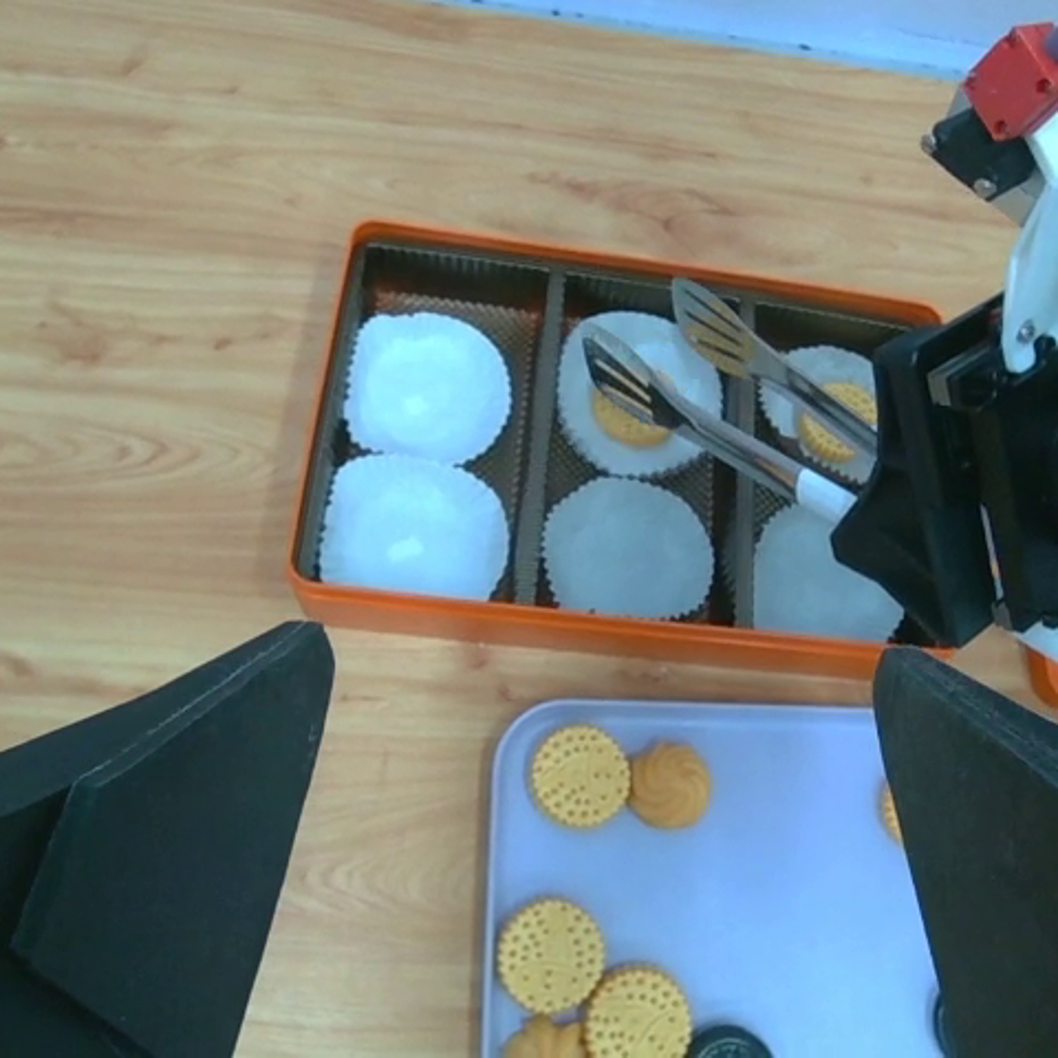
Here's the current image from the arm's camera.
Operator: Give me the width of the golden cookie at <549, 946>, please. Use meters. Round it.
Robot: 0.05 meters.
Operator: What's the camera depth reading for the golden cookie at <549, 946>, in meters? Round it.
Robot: 0.42 meters.
